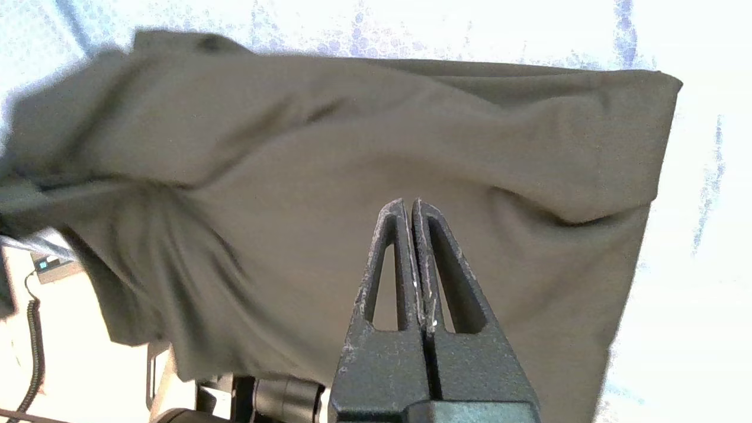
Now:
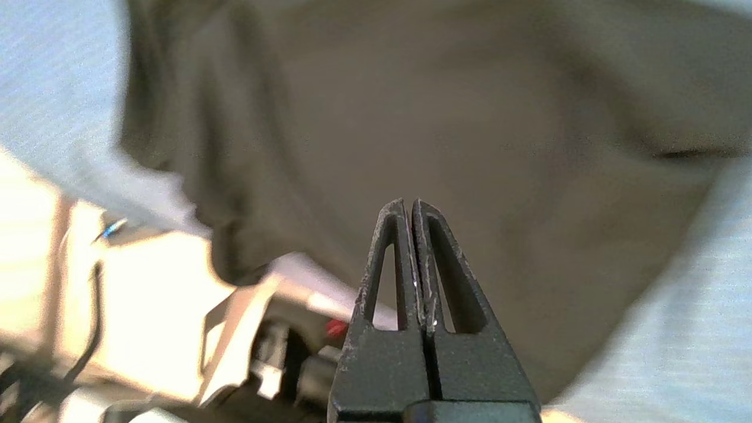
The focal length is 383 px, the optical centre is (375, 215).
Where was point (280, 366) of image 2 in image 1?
[230, 391]
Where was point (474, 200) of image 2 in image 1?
[335, 209]
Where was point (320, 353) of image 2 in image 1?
[268, 370]
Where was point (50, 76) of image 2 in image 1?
out of view
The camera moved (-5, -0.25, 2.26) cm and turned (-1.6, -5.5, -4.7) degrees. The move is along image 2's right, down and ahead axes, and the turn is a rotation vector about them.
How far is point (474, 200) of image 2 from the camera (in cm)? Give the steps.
Match in image 1: (335, 209)
Lens distortion: small
Corrected for the turn = (335, 209) rotated by (1.6, 5.5, 4.7) degrees = (373, 197)
Parallax in x = 373 - 474 = -101 px
Pixels from centre = 373 - 375 = -2 px
Depth = (focal length * move right - pixels from centre * move ahead) / parallax = (383 * (-5) - (-2) * 2.26) / (-101) = (-1915 - (-4.52)) / (-101) = -1910.48 / (-101) = 18.9 cm
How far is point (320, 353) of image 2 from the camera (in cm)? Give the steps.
Match in image 1: (268, 370)
Lens distortion: small
Corrected for the turn = (268, 370) rotated by (1.6, 5.5, 4.7) degrees = (296, 347)
Parallax in x = 296 - 320 = -24 px
Pixels from centre = 296 - 375 = -79 px
Depth = (focal length * move right - pixels from centre * move ahead) / parallax = (383 * (-5) - (-79) * 2.26) / (-24) = (-1915 - (-178.54)) / (-24) = -1736.46 / (-24) = 72.4 cm
